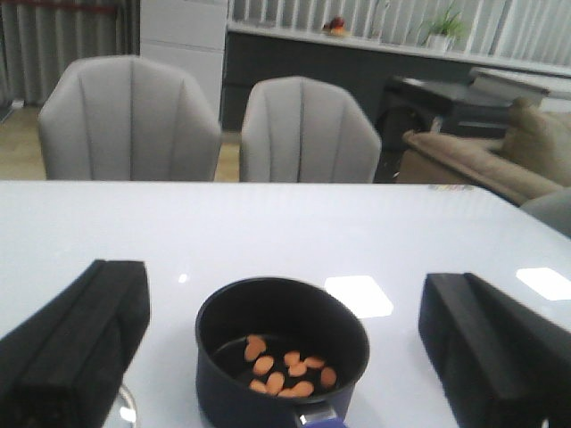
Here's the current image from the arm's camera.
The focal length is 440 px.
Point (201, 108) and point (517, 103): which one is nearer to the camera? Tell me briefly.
Point (201, 108).
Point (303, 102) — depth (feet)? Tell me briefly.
Its depth is about 4.7 feet.
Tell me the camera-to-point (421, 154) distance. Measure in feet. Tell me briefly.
The camera is 6.2 feet from point (421, 154).
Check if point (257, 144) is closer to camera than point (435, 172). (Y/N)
Y.
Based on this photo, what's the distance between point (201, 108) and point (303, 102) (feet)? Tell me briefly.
Close to 1.1 feet.
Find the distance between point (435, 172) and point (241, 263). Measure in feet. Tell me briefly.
It's about 4.4 feet.
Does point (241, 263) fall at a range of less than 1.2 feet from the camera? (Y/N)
N.
